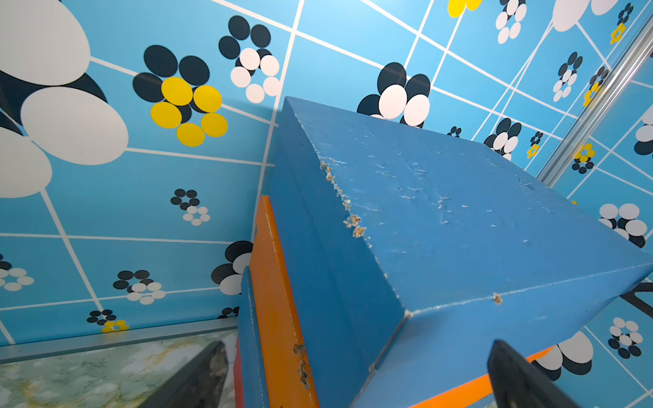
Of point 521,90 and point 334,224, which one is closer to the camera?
point 334,224

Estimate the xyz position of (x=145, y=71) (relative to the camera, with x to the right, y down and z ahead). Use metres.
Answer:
(-0.212, -0.146, 0.339)

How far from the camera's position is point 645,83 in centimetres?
53.0

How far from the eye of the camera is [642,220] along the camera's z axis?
1.756 ft

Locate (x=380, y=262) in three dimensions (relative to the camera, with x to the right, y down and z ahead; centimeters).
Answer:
(2.7, 2.7, 12.8)

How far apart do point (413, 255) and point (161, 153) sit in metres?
0.385

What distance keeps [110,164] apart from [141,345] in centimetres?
31.6

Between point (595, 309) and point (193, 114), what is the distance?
20.28 inches

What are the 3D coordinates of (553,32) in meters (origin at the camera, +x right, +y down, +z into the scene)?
(0.443, -0.312, 0.476)

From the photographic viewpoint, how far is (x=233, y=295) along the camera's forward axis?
59.3 centimetres

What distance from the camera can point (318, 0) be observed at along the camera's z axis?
0.350 m

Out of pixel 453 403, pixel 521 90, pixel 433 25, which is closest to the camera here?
pixel 453 403

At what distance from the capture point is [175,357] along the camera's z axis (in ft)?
1.682

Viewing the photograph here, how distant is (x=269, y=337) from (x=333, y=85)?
0.336 m

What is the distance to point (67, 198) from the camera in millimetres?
391

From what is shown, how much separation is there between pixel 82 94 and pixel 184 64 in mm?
114

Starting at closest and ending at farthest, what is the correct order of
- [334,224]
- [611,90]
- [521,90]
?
1. [334,224]
2. [521,90]
3. [611,90]

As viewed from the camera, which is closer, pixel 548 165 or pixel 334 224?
pixel 334 224

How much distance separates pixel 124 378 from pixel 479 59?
79.5 centimetres

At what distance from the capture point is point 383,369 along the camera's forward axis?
129mm

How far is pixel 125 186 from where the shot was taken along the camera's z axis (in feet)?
1.327

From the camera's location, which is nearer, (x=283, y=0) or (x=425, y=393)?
(x=425, y=393)

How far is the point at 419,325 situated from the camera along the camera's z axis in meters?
0.116
